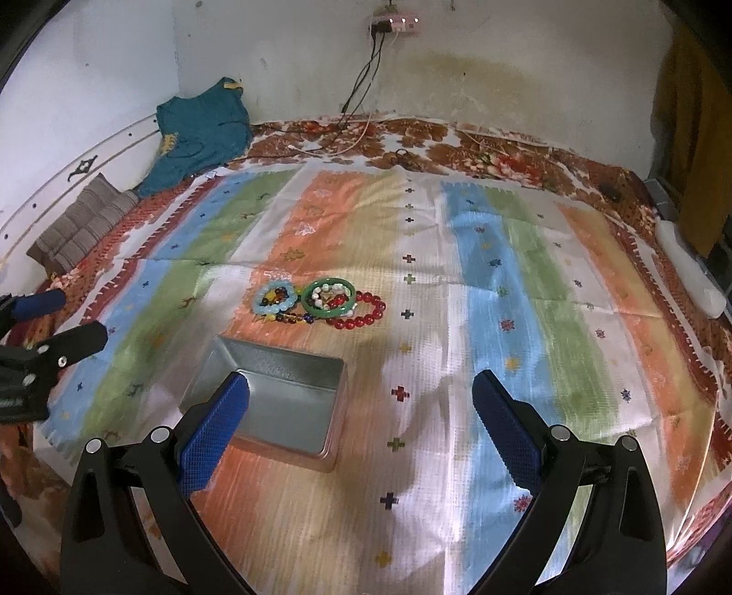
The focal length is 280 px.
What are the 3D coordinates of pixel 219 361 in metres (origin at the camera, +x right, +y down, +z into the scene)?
(-0.152, 0.064, 0.260)

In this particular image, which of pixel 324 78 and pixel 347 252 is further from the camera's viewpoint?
pixel 324 78

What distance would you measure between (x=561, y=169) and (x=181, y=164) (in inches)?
49.65

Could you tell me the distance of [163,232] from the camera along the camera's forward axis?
51.5 cm

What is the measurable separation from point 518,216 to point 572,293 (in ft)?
0.776

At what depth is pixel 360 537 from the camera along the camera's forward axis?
0.574 feet

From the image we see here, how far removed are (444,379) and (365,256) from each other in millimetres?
227

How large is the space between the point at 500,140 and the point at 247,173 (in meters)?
0.820

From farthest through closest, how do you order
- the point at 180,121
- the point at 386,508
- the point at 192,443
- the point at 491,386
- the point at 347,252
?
the point at 180,121 > the point at 347,252 > the point at 386,508 > the point at 491,386 > the point at 192,443

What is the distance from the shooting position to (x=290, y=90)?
0.836 metres

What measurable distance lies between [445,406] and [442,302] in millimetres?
142

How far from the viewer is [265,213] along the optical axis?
1.745 ft

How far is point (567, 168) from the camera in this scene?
0.703m

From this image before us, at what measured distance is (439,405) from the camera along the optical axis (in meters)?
0.273

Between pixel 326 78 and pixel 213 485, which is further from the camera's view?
pixel 326 78

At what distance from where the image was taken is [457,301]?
0.365m

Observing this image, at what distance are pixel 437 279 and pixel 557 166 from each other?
75.8 cm

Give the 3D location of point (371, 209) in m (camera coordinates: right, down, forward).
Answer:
(0.011, -0.179, 0.538)

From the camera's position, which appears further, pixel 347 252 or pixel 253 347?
pixel 347 252

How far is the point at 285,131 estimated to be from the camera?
859 mm

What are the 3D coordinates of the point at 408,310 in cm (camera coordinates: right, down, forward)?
(5.6, 1.4, 36.5)

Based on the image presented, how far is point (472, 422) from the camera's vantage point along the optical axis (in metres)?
0.257

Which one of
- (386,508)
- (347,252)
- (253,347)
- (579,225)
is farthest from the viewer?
(579,225)
